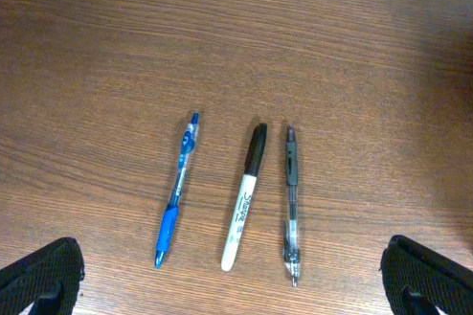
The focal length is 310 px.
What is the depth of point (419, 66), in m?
0.310
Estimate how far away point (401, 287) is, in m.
0.085
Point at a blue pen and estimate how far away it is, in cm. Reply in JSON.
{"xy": [189, 143], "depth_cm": 28.5}
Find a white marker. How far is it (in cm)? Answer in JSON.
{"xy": [259, 138], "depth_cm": 28.8}
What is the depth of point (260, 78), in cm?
30.7
